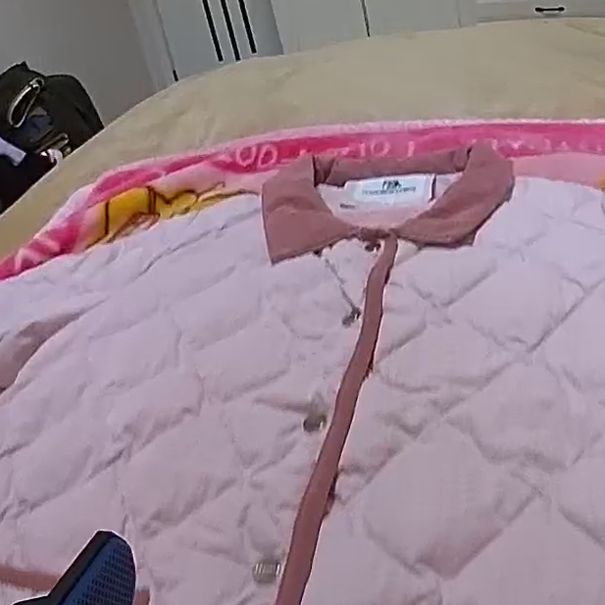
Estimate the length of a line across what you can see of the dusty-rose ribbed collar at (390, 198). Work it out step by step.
Actual size ~ 22.8 cm
Endpoints: (263, 211), (512, 187)
Apparent size = sqrt((512 - 263)**2 + (211 - 187)**2) = 250 px
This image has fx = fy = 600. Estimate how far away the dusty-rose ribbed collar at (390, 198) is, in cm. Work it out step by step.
Distance = focal length * actual size / apparent size = 600 * 22.8 / 250 = 54.7 cm
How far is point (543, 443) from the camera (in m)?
0.295
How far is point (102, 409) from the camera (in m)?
0.381
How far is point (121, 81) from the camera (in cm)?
282.2
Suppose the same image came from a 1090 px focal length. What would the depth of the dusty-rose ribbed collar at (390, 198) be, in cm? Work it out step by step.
Distance = focal length * actual size / apparent size = 1090 * 22.8 / 250 = 99.4 cm
